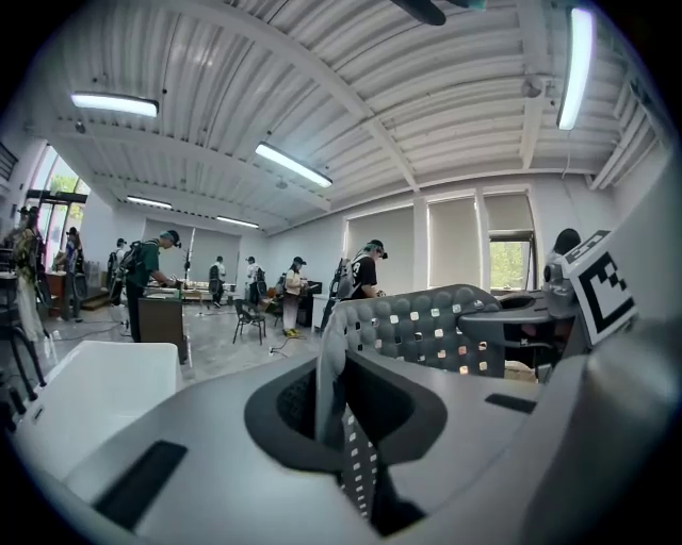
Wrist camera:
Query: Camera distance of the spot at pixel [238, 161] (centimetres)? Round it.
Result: Roughly 201cm from the viewpoint.
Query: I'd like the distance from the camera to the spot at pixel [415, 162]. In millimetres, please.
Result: About 2047mm.
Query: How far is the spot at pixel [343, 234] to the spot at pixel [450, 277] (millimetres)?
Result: Roughly 2327mm.
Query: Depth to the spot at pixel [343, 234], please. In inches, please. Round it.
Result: The spot at pixel [343, 234] sits about 142in away.
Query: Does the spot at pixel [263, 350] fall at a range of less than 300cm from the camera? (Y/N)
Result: Y
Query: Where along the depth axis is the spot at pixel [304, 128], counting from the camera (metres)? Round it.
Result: About 1.59m.
